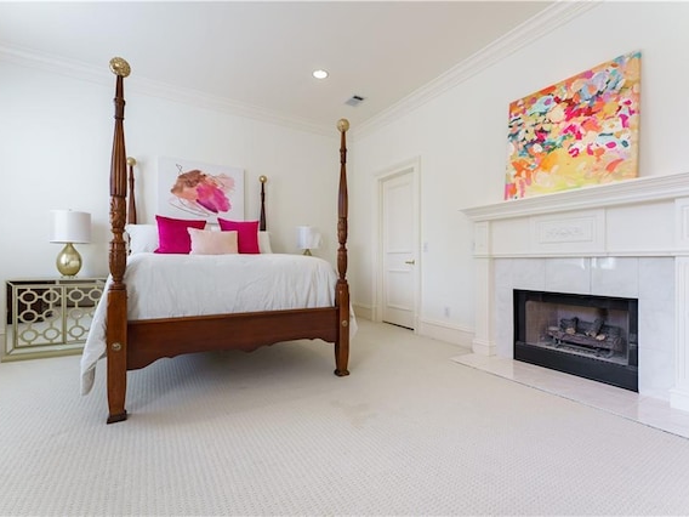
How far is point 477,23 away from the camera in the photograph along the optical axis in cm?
273

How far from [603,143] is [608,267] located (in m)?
0.83

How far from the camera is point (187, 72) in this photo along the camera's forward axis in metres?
3.56

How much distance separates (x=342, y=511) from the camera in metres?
1.13

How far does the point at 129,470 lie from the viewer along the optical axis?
4.45 ft

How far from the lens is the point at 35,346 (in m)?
2.96

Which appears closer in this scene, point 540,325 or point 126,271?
point 126,271

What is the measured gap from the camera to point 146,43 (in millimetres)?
3097

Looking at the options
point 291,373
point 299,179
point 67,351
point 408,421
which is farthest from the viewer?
point 299,179

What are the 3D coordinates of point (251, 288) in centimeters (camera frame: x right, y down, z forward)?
(-59, 19, 219)

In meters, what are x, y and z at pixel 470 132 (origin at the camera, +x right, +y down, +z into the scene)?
(1.23, -1.22, 3.30)

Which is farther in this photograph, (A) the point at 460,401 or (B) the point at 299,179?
(B) the point at 299,179

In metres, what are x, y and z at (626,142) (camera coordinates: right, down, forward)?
(1.81, -0.74, 2.15)

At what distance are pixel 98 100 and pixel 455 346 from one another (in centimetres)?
442

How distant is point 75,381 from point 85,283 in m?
1.11

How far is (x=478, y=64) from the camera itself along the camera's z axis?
3.18 meters

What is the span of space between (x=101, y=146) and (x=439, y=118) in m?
3.56

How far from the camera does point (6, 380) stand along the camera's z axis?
2424 mm

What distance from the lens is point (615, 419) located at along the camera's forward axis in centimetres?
178

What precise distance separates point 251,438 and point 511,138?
9.54 ft

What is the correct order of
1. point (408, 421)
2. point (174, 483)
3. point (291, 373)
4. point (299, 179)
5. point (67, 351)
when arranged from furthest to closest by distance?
point (299, 179)
point (67, 351)
point (291, 373)
point (408, 421)
point (174, 483)

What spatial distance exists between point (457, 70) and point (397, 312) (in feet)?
9.19

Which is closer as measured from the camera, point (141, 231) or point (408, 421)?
point (408, 421)
